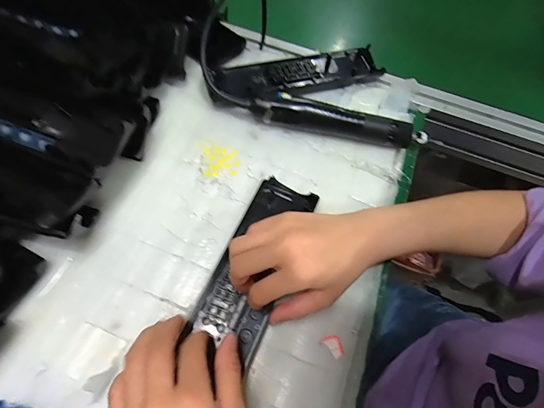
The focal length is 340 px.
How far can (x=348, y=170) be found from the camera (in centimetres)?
40.7

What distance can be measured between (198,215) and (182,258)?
5.0 cm

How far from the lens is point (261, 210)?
373 mm

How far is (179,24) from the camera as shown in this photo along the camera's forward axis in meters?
0.404

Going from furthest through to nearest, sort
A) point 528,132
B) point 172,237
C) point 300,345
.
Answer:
point 528,132, point 172,237, point 300,345

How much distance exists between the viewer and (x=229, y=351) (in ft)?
0.897

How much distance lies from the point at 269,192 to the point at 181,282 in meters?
0.131

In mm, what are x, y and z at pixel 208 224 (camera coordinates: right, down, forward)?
(-68, 22, 369)

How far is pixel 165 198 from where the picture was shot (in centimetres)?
37.9

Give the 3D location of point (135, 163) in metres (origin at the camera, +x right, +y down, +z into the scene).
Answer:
(-0.154, -0.047, 0.389)

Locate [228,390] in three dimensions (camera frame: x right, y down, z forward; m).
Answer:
(-0.031, 0.134, 0.253)

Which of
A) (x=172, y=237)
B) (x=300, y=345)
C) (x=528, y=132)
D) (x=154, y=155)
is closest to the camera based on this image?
(x=300, y=345)

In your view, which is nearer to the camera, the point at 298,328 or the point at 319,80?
the point at 298,328

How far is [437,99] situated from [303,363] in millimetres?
388

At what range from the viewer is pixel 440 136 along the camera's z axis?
0.490 metres

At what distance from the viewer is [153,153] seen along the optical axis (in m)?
0.398

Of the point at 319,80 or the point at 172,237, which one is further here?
the point at 319,80

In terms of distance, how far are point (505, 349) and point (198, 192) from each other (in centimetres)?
31.7

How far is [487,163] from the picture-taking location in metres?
0.502

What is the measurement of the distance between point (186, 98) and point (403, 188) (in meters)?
0.297

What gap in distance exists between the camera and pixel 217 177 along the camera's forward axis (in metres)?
0.393

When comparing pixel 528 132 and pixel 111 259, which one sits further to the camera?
pixel 528 132

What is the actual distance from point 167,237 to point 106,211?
0.236 feet
